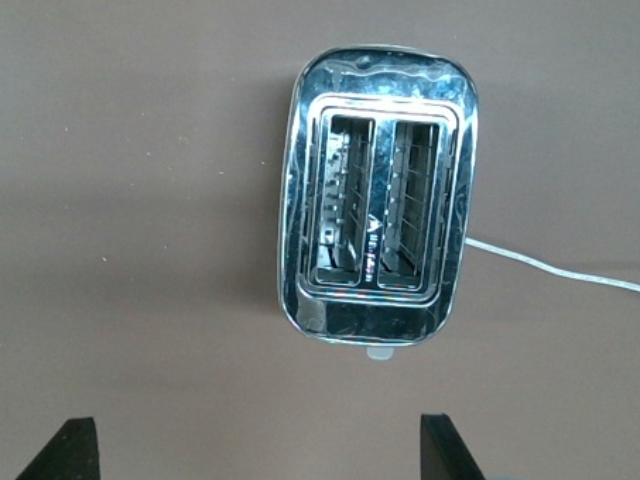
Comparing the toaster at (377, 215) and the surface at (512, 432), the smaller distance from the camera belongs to the toaster at (377, 215).
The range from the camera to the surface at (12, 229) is 62 centimetres.
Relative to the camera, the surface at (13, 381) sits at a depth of 65 centimetres.
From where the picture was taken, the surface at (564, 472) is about 70 centimetres away.
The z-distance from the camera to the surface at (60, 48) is 58 centimetres.
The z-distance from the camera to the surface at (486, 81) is 61 centimetres.
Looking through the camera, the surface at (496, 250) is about 64 centimetres away.
